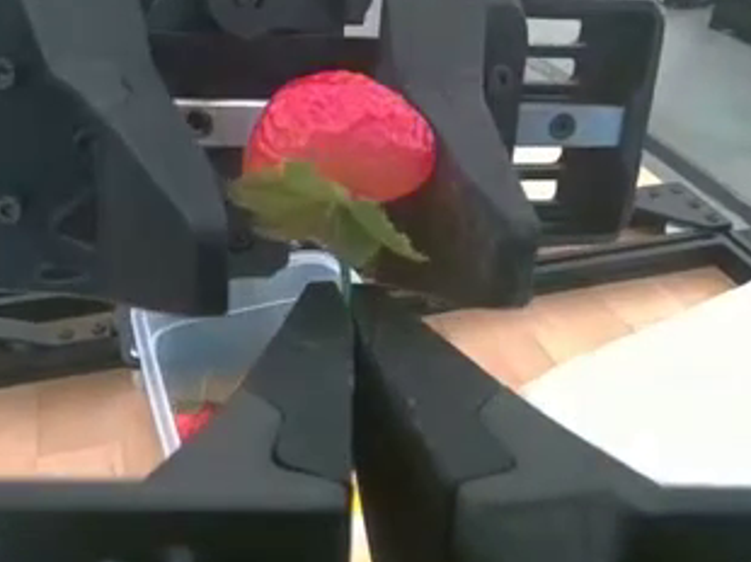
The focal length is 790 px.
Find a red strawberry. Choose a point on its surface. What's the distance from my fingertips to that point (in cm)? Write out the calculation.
Where the fingertips would meet: pixel (347, 341), depth ≈ 10.9 cm
Red strawberry: pixel (340, 124), depth ≈ 11.0 cm
Ahead = object depth - fingertip depth = 11.0 - 10.9 = 0.1 cm
Right of the fingertips ≈ -0.1 cm
Down from the fingertips ≈ -3.0 cm
Distance = sqrt(ahead^2 + right^2 + down^2) = sqrt(0.1^2 + (-0.1)^2 + (-3.0)^2) = 3.0 cm
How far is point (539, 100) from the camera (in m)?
0.176
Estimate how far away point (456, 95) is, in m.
0.126
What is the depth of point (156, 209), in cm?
10.3
